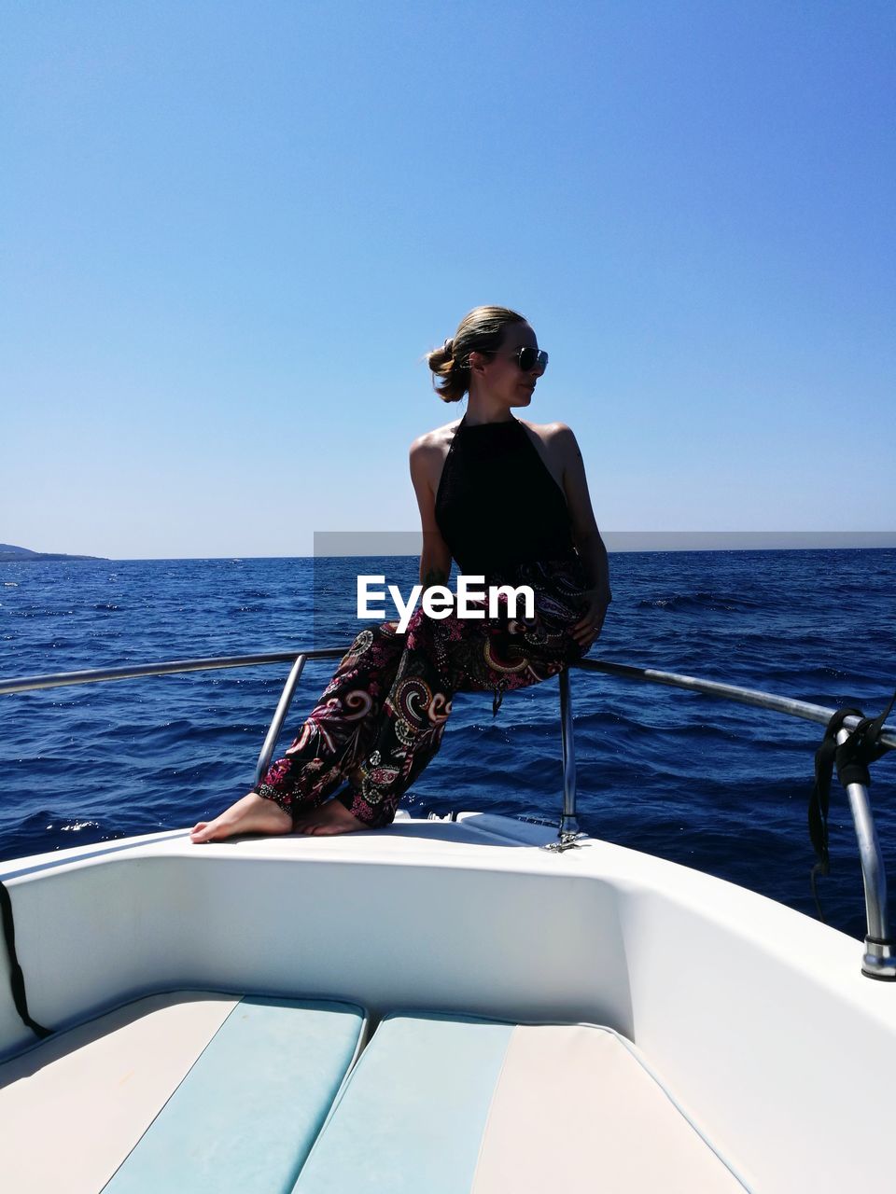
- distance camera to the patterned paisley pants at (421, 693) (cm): 225
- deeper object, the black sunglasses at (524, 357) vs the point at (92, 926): black sunglasses at (524, 357)
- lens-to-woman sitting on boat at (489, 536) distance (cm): 241
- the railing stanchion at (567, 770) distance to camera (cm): 221
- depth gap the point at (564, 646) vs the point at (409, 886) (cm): 34
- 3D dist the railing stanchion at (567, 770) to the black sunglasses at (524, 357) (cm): 97
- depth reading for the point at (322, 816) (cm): 224
